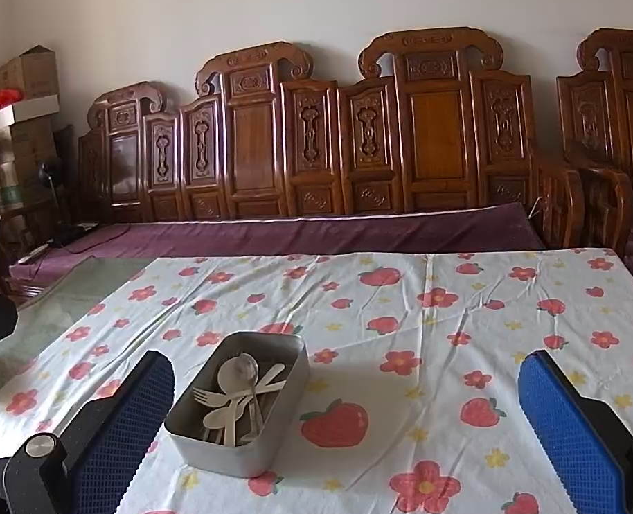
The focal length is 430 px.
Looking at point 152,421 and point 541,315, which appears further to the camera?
point 541,315

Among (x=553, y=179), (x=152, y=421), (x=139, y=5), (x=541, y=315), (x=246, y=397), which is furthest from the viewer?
(x=139, y=5)

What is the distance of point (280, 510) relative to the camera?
0.38 meters

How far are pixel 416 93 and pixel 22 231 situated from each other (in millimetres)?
1814

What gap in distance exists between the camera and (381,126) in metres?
1.47

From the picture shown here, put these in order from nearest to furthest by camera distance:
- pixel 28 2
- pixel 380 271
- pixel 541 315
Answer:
pixel 541 315 < pixel 380 271 < pixel 28 2

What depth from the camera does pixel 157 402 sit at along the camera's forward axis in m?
0.11

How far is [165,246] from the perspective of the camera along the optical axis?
4.868 ft

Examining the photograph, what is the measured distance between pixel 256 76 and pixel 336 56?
0.33 metres

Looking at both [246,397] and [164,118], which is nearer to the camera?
[246,397]

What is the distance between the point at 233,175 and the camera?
1692 mm

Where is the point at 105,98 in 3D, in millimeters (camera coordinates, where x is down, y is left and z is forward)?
(-769, 1063, 1837)

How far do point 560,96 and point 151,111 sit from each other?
1702 mm

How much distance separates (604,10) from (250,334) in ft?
5.23

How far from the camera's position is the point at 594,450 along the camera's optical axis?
0.07 m

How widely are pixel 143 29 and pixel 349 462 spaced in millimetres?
1984

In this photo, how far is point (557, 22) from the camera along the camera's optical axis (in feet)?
3.88

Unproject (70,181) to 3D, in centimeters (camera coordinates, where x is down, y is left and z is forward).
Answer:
(-39.0, 133.4, 200.3)

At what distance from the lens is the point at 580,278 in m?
0.68

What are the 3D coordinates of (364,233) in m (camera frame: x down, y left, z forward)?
(-0.075, -0.151, 1.335)

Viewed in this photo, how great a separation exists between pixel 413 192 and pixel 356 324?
0.91 meters

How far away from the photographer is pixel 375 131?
1.48 metres

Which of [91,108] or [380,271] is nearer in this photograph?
[380,271]
